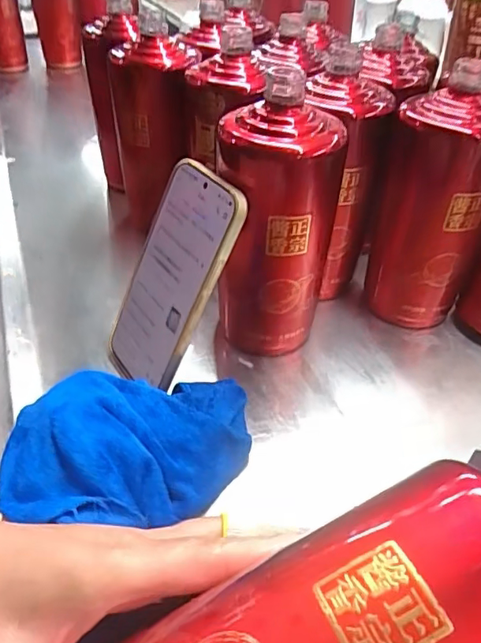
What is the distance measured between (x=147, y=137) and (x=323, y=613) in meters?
0.399

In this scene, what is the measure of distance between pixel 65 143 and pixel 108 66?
2.409 feet

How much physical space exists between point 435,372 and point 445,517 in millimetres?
237

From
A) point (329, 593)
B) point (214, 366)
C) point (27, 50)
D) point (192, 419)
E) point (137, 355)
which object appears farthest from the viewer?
point (27, 50)

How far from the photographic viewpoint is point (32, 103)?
3.458ft

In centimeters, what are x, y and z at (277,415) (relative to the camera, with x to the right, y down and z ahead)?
(2.6, 6.7, 36.5)

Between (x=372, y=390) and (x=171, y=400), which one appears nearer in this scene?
(x=171, y=400)

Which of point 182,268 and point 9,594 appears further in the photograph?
point 182,268

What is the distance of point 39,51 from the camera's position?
1.012 m

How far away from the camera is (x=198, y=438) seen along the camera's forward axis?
329 mm

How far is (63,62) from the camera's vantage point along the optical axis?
3.198ft

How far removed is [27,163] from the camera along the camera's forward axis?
3.806 feet

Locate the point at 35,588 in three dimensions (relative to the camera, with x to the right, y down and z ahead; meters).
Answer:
(-0.075, 0.097, 0.188)

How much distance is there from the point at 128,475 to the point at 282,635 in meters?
0.159

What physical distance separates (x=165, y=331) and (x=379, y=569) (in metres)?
0.232

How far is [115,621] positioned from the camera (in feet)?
0.660

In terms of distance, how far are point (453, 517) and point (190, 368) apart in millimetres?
270

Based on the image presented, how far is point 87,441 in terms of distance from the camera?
0.957 feet

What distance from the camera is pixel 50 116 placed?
42.66 inches

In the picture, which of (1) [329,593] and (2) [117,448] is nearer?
(1) [329,593]

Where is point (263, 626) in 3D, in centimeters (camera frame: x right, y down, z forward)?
(0.7, 9.1, 15.3)

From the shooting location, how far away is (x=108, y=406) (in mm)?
317

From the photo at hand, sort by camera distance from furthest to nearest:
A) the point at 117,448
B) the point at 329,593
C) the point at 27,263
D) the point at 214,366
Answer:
the point at 27,263, the point at 214,366, the point at 117,448, the point at 329,593
